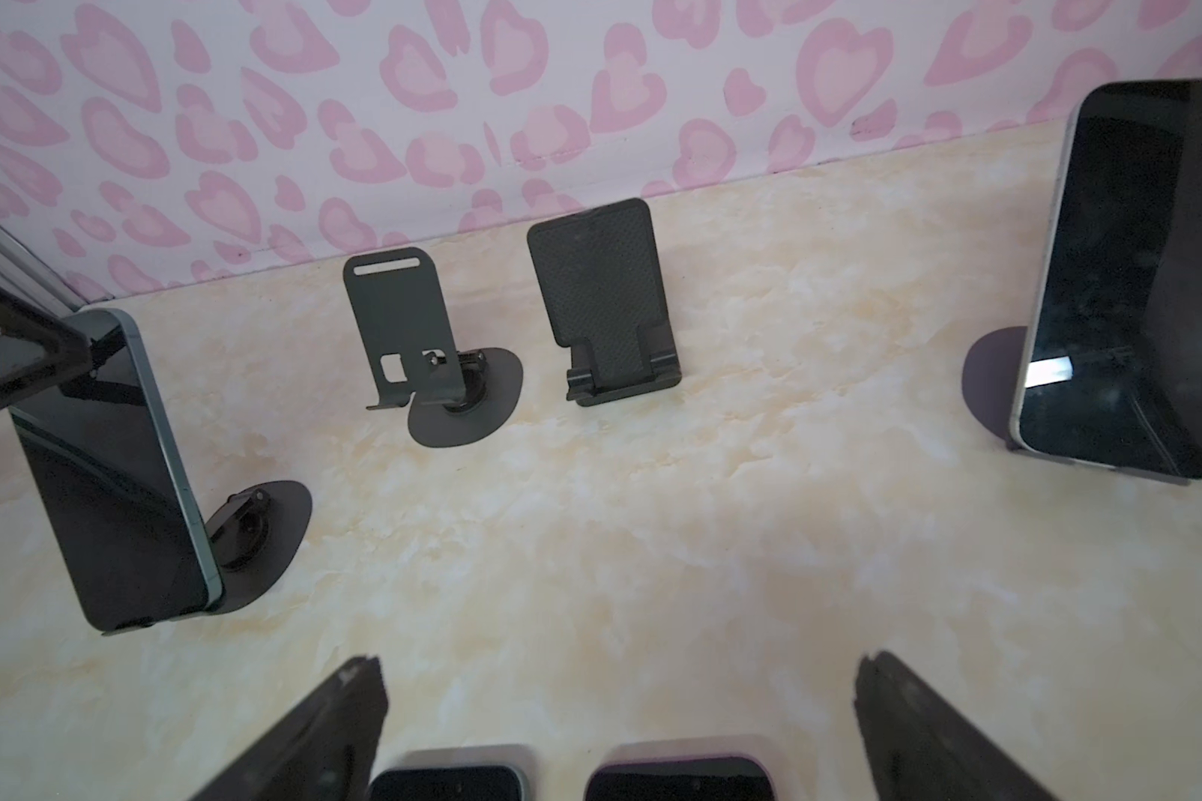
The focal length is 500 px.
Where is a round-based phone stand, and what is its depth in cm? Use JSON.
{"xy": [257, 527], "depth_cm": 31.0}
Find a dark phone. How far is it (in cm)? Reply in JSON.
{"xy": [1176, 186], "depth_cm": 19.8}
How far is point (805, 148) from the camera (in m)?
0.45
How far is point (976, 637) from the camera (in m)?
0.20
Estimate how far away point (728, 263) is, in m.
0.38
